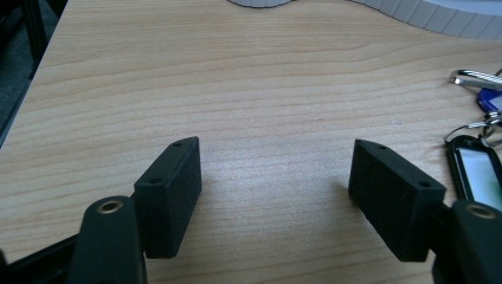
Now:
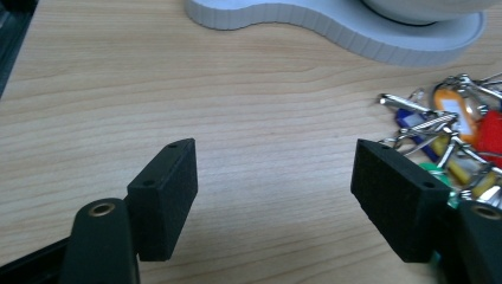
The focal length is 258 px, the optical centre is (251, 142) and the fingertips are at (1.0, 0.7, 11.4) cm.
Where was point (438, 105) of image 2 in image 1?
out of view
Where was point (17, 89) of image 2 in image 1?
[46, 75]
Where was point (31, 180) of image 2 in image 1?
[53, 169]
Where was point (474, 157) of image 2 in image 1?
out of view
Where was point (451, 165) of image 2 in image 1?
out of view
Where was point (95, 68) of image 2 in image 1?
[124, 51]
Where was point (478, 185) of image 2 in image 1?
out of view
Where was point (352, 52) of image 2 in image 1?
[413, 26]
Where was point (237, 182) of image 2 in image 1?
[278, 176]
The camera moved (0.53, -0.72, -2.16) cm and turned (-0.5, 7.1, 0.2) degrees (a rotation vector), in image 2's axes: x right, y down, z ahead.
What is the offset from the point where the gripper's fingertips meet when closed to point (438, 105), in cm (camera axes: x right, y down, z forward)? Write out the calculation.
In image 1: out of view, so can't triangulate
Depth ≈ 17.3 cm
Right of the camera ≈ 12.7 cm
Down from the camera ≈ -2.5 cm
From the fingertips = (right, down, depth) - fingertips = (12.7, -2.5, 17.3) - (1.0, 0.7, 11.4) = (11.7, -3.2, 5.9) cm
Between the fingers? no
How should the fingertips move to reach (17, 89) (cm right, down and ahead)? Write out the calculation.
In image 1: (46, 75)
Lens distortion: small
With the camera's turn undone = (46, 75) rotated by (0.5, -7.1, -0.2) degrees = (-13, 65)
Shift in x = -13 - 17 = -30 px
Pixels from centre = -13 - 251 = -264 px
Depth = (focal length · move right - pixels from centre · move ahead) / shift = (258 · 0.53 - (-264) · (-2.16)) / (-30) = (136.74 - 570.24) / (-30) = -433.5 / (-30) = 14.4 cm
Right of the camera = (x - centre x) · depth / focal length = (17 - 251) · 14.4 / 258 = -13.1 cm
Down from the camera = (y - centre y) · depth / focal length = (89 - 142) · 14.4 / 258 = -3.0 cm
From the fingertips = (right, down, depth) - fingertips = (-13.1, -3.0, 14.4) - (1.0, 0.7, 11.4) = (-14.1, -3.7, 3.0) cm
Between the fingers? no
